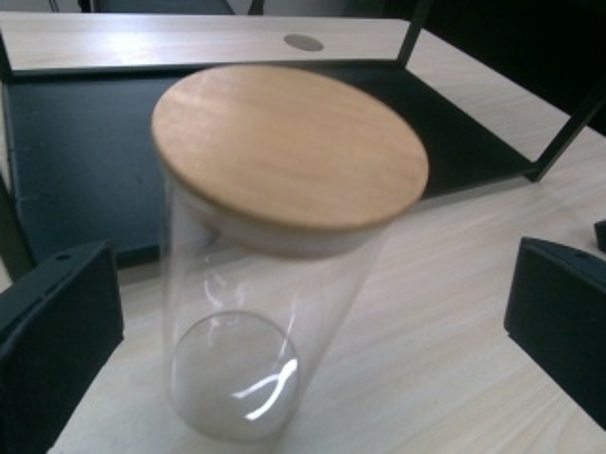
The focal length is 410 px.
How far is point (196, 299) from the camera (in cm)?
11.0
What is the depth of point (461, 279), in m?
0.259
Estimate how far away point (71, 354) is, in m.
0.071
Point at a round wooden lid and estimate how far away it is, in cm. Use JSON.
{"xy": [283, 144], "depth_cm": 9.4}
